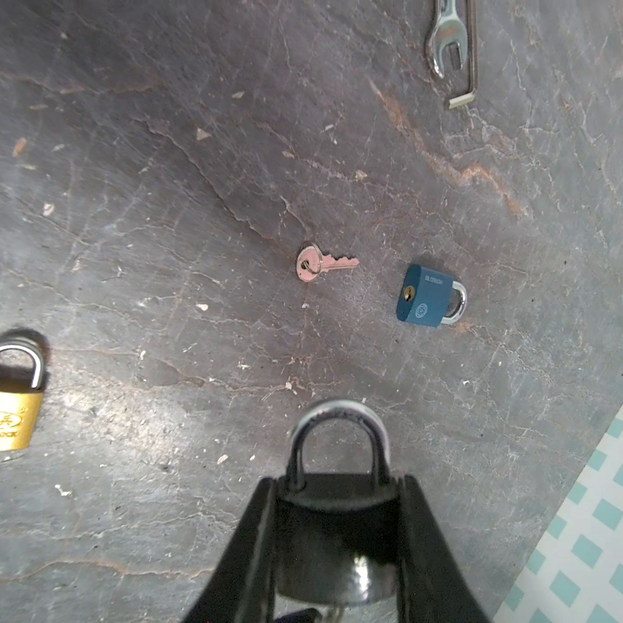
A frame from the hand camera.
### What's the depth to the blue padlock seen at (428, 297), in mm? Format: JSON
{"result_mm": 239}

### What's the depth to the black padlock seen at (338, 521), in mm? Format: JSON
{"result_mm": 87}

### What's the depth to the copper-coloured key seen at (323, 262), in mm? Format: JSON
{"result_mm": 205}

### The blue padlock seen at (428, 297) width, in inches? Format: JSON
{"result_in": 1.4}

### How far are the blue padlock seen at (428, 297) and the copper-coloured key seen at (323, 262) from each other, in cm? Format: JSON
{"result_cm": 8.1}

